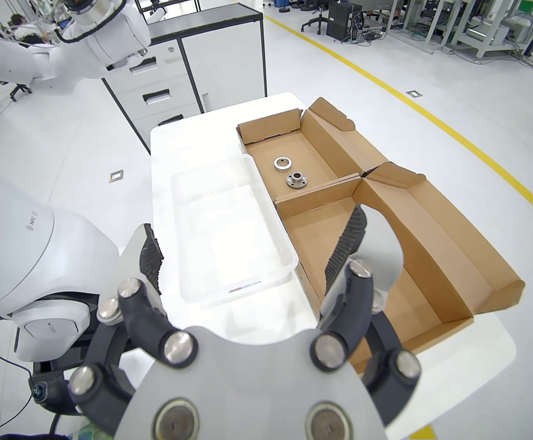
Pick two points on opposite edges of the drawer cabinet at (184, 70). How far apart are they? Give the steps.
Actual size ~ 75.1 cm
Opposite edges: (117, 103), (262, 33)
Apparent size = sqrt((262 - 117)**2 + (103 - 33)**2) = 161 px
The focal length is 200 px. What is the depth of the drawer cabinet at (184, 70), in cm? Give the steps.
Distance = focal length * actual size / apparent size = 200 * 75.1 / 161 = 93.3 cm
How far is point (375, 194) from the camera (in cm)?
42.6
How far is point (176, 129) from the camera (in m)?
0.747
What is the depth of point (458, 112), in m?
1.702
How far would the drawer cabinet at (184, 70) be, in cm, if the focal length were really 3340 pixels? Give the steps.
Distance = focal length * actual size / apparent size = 3340 * 75.1 / 161 = 1558.0 cm
